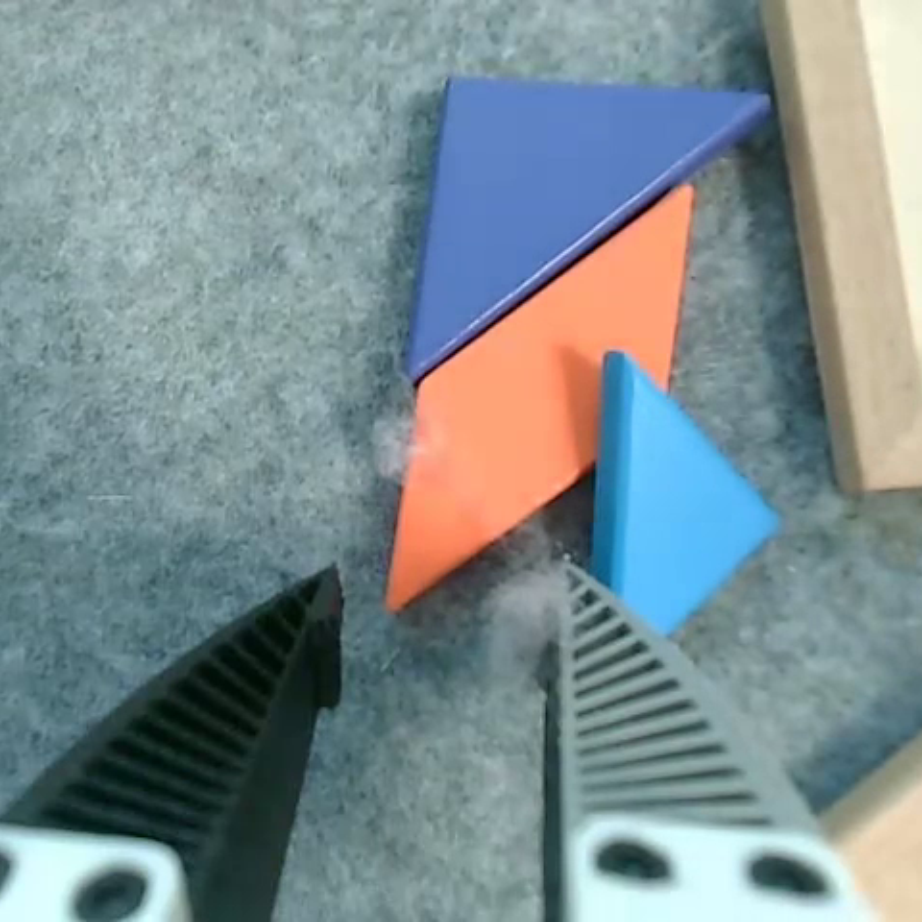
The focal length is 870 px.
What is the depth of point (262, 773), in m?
0.095
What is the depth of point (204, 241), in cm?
14.7
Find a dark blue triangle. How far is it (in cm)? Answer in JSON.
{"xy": [556, 183], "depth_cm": 12.7}
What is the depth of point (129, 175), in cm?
15.0
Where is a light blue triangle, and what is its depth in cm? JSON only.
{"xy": [669, 500], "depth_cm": 11.5}
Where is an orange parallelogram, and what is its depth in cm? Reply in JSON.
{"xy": [515, 440], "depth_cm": 12.5}
